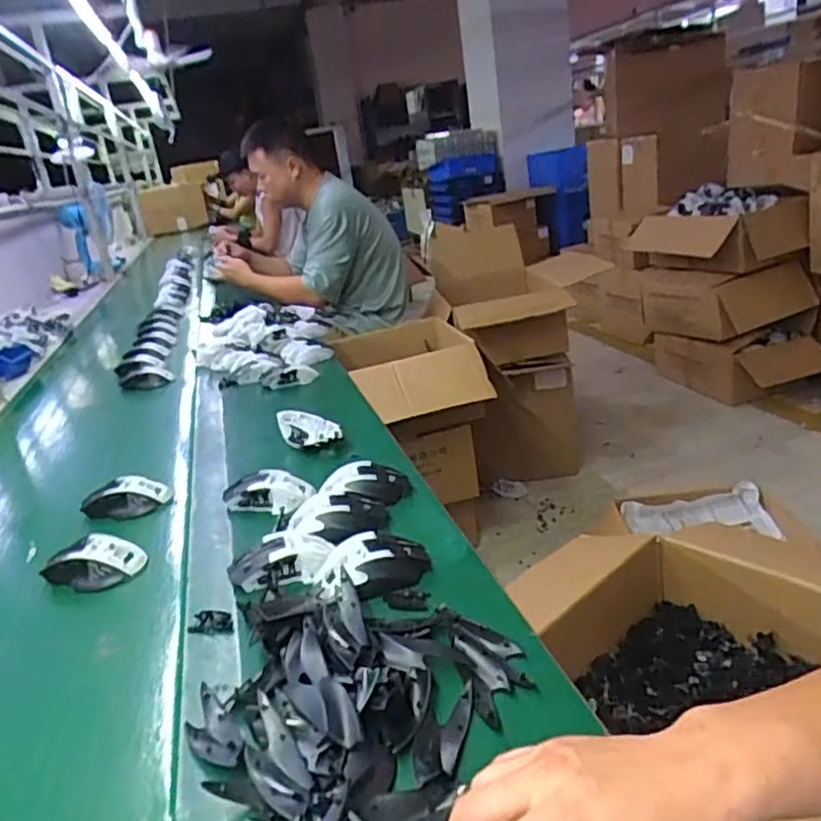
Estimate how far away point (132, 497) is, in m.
0.904
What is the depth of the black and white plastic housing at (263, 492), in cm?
86.5
